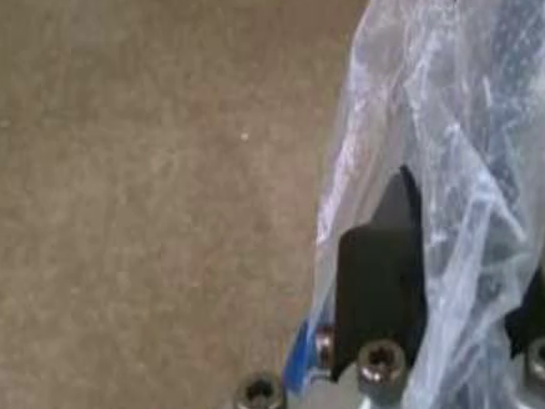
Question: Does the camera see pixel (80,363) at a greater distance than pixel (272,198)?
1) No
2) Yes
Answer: 1

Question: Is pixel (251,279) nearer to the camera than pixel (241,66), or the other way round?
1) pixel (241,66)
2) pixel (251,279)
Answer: 2

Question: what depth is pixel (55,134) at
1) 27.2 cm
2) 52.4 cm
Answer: 2

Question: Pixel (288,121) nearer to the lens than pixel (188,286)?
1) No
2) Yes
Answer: 1

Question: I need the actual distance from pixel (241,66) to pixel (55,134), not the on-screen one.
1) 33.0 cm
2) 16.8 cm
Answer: 2

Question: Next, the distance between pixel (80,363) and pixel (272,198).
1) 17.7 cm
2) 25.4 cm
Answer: 1

